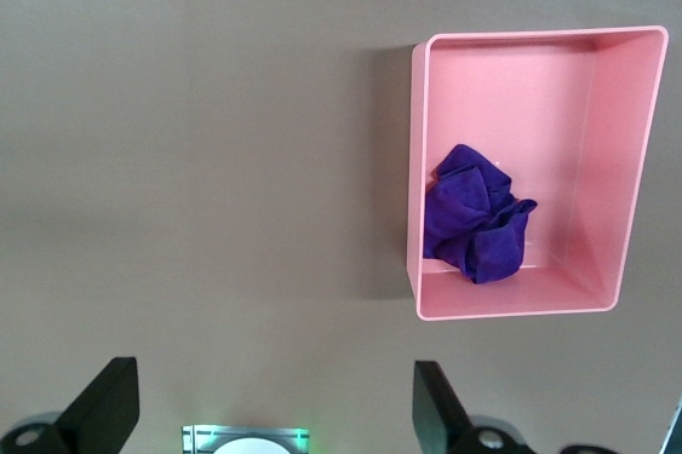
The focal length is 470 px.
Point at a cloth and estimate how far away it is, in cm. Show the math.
Position in the image: (474, 217)
Edges: (453, 266), (502, 172)
Size in the image = √((502 − 453)² + (266 − 172)²) = 106 px
Physical size ≈ 13.6 cm
Depth = focal length × physical size ÷ size in the image = 470 × 13.6 ÷ 106 = 60.3 cm
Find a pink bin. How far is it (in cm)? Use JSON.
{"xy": [555, 104], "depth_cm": 58.1}
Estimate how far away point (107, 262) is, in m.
0.632
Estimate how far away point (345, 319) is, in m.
0.671
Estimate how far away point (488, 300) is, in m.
0.582
